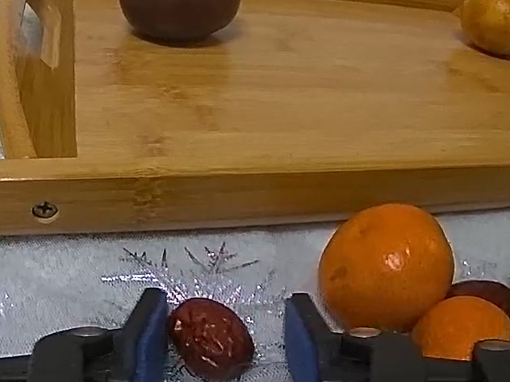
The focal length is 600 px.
If the photo were rotated 180 degrees, which side of the red date would the small orange seen at [496, 18] be on, right or left?
left
To swap the places of the red date and the small orange seen at [496, 18], which way in the image must the small orange seen at [496, 18] move, right or left?
left
In a largest-first ranking, would it be wrong to place the small orange seen at [496, 18] behind the red date?
yes
Would the small orange seen at [496, 18] take up more room on the table than the red date?
yes
If the red date and the small orange seen at [496, 18] were lined up directly in front of the lens without changing how far each is from it, which would stay fully visible, the red date or the small orange seen at [496, 18]?
the red date
